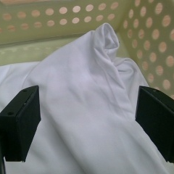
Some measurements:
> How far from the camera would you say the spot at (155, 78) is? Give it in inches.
approx. 6.3 in
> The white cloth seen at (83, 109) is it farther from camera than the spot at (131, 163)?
yep
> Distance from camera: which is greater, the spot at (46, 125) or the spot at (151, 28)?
the spot at (151, 28)
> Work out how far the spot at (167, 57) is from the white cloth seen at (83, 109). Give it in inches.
approx. 3.4 in
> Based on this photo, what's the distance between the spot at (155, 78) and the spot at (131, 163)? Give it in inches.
approx. 3.4 in
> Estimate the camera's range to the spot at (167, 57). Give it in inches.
approx. 5.6 in
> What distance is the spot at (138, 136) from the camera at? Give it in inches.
approx. 5.0 in
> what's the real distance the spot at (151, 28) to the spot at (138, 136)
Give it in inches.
approx. 4.0 in
